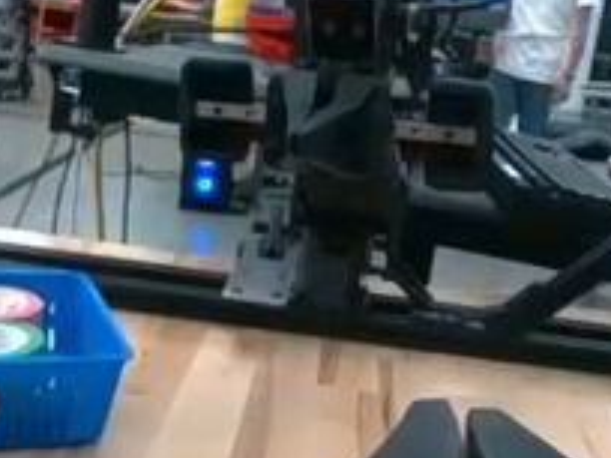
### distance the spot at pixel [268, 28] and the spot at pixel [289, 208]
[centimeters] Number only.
74.3

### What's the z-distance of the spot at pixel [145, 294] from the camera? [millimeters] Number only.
752

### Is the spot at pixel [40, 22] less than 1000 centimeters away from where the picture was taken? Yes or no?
yes

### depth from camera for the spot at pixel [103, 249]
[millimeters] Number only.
844

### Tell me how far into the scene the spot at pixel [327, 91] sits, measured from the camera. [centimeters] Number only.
56.4

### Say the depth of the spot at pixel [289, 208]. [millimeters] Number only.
768

